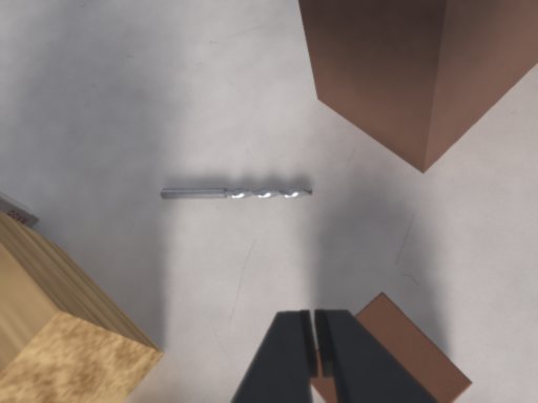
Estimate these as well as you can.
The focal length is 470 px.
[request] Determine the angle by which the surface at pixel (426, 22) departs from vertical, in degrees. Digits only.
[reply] 0
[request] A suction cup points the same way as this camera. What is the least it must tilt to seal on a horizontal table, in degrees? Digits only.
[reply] 30
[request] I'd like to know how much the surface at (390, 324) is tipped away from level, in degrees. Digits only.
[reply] 0
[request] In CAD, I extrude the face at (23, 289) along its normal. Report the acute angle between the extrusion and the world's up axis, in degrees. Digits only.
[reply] 0
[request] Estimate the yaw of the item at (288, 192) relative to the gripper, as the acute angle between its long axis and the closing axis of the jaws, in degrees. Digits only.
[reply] 7
